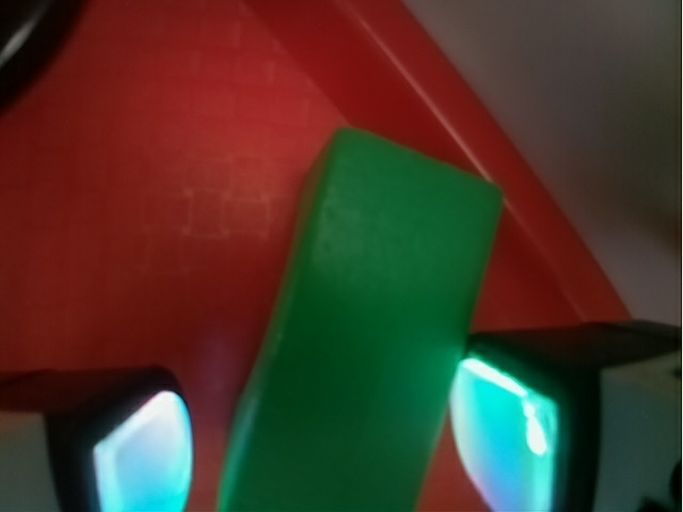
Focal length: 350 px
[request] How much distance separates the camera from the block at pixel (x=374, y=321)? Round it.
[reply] 0.07 metres
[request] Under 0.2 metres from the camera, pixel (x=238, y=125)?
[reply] Yes
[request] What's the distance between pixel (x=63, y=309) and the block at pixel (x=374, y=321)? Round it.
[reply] 0.07 metres
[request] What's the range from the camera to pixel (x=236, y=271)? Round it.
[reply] 0.09 metres
